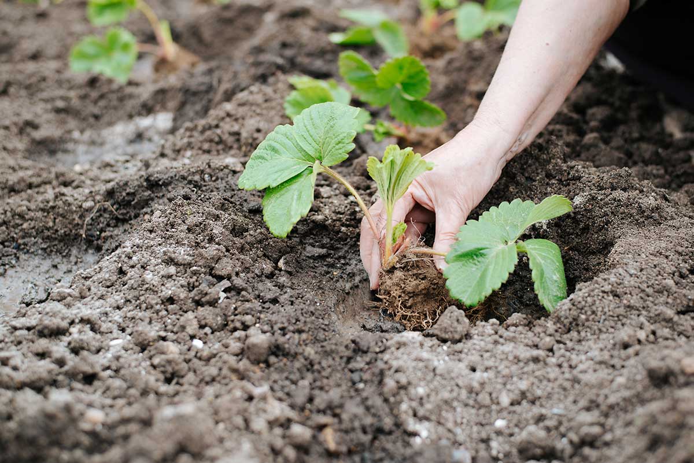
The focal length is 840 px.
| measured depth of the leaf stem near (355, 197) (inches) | 26 |
